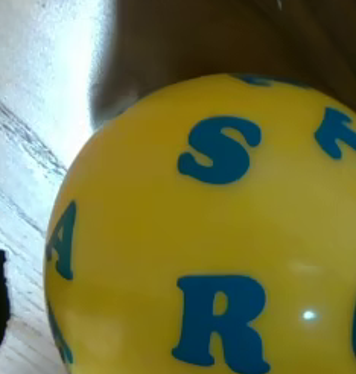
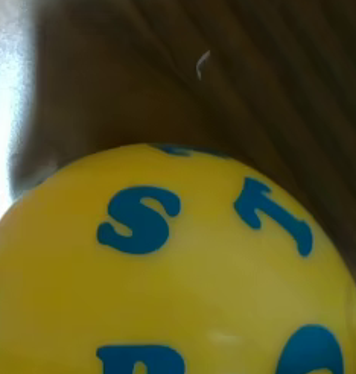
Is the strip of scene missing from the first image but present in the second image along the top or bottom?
Top

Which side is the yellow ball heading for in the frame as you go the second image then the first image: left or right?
Right

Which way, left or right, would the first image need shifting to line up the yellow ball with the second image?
Left

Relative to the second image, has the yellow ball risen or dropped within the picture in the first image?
Risen

